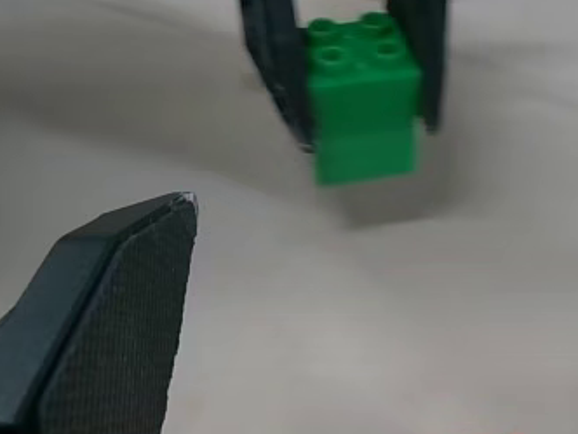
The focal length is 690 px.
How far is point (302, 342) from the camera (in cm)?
19.7
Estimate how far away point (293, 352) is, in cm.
19.5
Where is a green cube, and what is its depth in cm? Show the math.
Pixel: (364, 74)
Opposite edges: (359, 19), (373, 179)
Size in the image = √((373 - 359)² + (179 - 19)²) = 161 px
Real size ≈ 4.9 cm
Depth = focal length × real size / size in the image = 690 × 4.9 / 161 = 21.0 cm
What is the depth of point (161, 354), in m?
0.085
